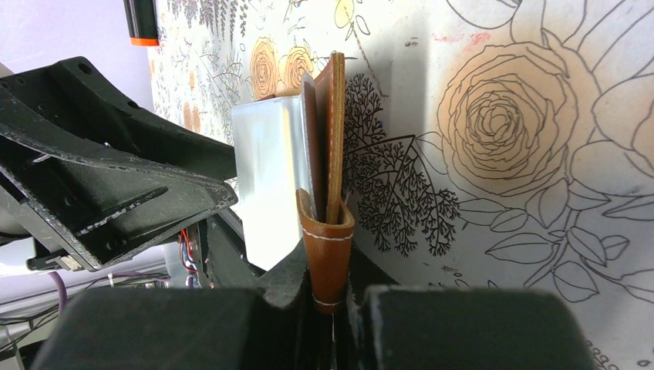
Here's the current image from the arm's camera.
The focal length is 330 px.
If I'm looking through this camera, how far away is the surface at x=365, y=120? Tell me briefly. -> From the lens, the surface at x=365, y=120 is about 12.8 centimetres away.
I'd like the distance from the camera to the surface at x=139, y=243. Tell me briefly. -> From where the picture was taken, the surface at x=139, y=243 is about 18.1 centimetres away.
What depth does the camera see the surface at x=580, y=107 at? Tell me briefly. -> The camera is separated from the surface at x=580, y=107 by 7.1 centimetres.
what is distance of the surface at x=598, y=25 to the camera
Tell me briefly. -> In this image, the depth of the surface at x=598, y=25 is roughly 6.6 centimetres.
